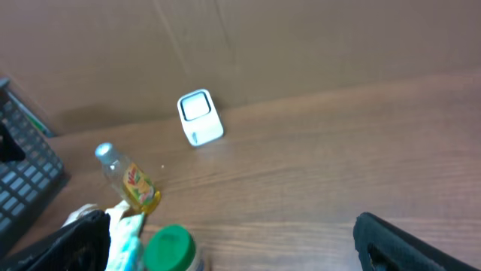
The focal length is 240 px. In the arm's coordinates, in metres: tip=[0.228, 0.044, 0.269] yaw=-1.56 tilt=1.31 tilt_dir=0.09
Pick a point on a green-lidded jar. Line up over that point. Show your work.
Green-lidded jar: at (173, 254)
Spot straight below the gripper: below the image
Error right in the image ≈ -0.147 m
Error up in the image ≈ 0.090 m
Image right, in the arm's axes = (cos(yaw), sin(yaw)) = (cos(-1.56), sin(-1.56)) = (0.011, -1.000)
Image up, in the arm's axes = (-sin(yaw), cos(yaw)) = (1.000, 0.011)
Move = error right × image right + error up × image up = -0.147 × (0.011, -1.000) + 0.090 × (1.000, 0.011) = (0.088, 0.148) m
Goal = tip + move = (0.228, 0.044) + (0.088, 0.148) = (0.316, 0.192) m
Distance to move = √(0.088² + 0.148²) = 0.172 m
Lined up before moving (within 0.02 m)? 0.172 ≥ 0.02, so no
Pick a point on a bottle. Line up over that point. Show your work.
Bottle: at (131, 183)
Spot straight below the gripper: below the image
Error right in the image ≈ -0.265 m
Error up in the image ≈ 0.232 m
Image right, in the arm's axes = (cos(yaw), sin(yaw)) = (cos(-1.56), sin(-1.56)) = (0.011, -1.000)
Image up, in the arm's axes = (-sin(yaw), cos(yaw)) = (1.000, 0.011)
Move = error right × image right + error up × image up = -0.265 × (0.011, -1.000) + 0.232 × (1.000, 0.011) = (0.229, 0.268) m
Goal = tip + move = (0.228, 0.044) + (0.229, 0.268) = (0.457, 0.312) m
Distance to move = √(0.229² + 0.268²) = 0.353 m
Lined up before moving (within 0.02 m)? 0.353 ≥ 0.02, so no
